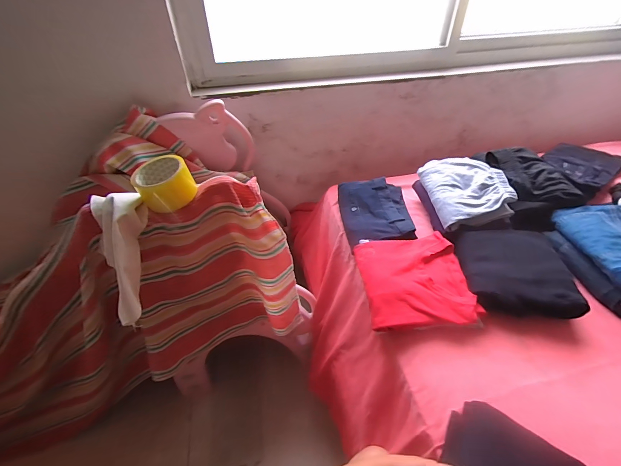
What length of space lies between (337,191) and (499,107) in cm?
73.4

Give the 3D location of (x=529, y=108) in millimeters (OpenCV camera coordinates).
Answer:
(816, -465, 1163)

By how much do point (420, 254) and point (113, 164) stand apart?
31.47 inches

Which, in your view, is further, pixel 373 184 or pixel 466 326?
pixel 373 184

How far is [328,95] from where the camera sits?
3.376 feet

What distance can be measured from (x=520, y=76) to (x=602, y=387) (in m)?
0.997

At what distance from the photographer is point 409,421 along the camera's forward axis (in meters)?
0.570

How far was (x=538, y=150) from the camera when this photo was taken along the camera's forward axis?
1.254m

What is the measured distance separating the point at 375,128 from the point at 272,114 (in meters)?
0.389

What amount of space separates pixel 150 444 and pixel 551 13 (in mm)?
2387

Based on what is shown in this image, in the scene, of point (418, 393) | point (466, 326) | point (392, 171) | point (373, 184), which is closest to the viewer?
point (418, 393)

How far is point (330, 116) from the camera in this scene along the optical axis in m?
1.070

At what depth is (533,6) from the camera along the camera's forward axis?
137.7cm

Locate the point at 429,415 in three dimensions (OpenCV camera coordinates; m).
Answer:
(0.203, 0.313, 0.534)

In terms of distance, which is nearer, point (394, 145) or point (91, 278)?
point (91, 278)

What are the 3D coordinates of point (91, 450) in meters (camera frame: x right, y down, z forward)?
(-0.689, 0.683, 0.981)

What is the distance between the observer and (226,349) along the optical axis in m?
1.077

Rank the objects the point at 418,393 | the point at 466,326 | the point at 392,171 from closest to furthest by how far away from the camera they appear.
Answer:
the point at 418,393
the point at 466,326
the point at 392,171

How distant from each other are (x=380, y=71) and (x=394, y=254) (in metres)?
0.753

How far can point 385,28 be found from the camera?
103.2 centimetres

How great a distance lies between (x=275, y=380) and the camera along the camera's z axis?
106.3 cm

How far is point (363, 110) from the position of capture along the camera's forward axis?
1092mm

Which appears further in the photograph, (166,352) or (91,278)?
(166,352)
